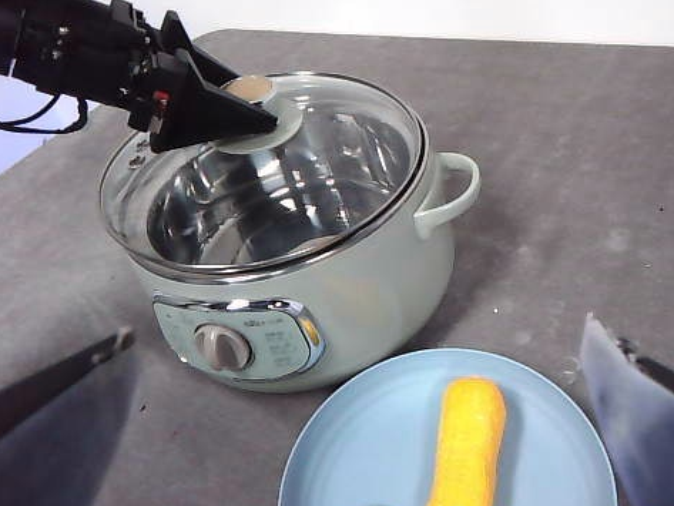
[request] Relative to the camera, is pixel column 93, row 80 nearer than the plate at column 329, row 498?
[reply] Yes
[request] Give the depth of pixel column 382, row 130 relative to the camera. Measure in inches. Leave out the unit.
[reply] 20.3
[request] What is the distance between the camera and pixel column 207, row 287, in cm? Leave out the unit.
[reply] 40.7
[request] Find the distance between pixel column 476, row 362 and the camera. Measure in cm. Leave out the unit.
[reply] 44.8
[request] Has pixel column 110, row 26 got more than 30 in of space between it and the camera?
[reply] No
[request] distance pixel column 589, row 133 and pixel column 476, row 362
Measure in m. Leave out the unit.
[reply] 0.310
